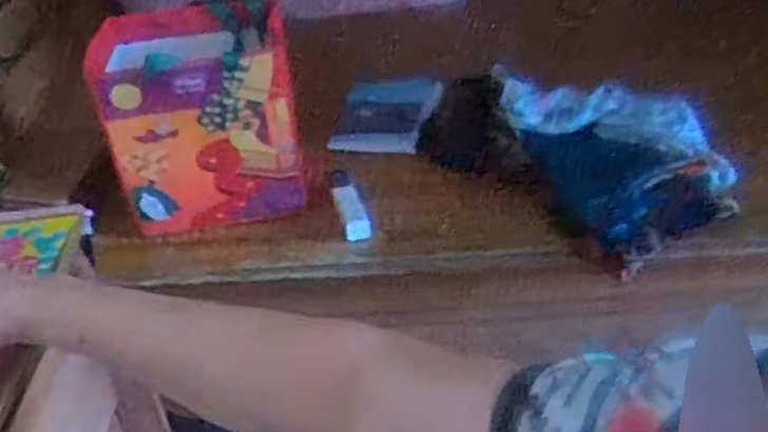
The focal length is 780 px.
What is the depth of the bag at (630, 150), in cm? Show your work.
Edge pixels: (499, 67), (625, 255)
Physical size ≈ 32.0 cm
Size in pixels = √((625 − 499)² + (255 − 67)²) = 226 px
Depth = focal length × physical size / size in pixels = 780 × 32.0 / 226 = 110.4 cm
